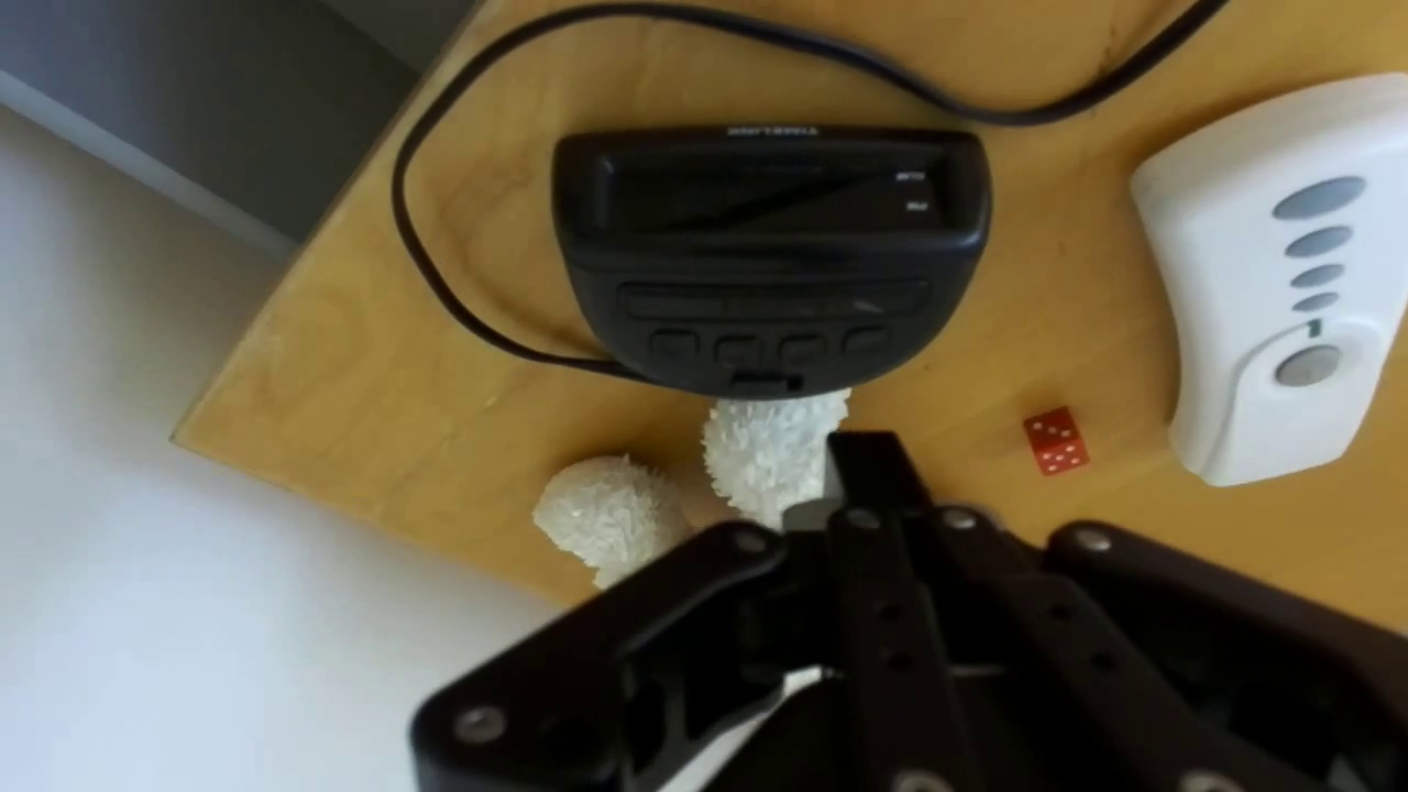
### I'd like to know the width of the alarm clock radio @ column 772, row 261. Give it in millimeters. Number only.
91

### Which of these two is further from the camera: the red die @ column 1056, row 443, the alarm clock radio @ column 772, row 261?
red die

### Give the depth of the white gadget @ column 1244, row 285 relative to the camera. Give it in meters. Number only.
0.193

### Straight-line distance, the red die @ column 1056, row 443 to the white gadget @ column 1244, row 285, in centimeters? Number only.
8.6

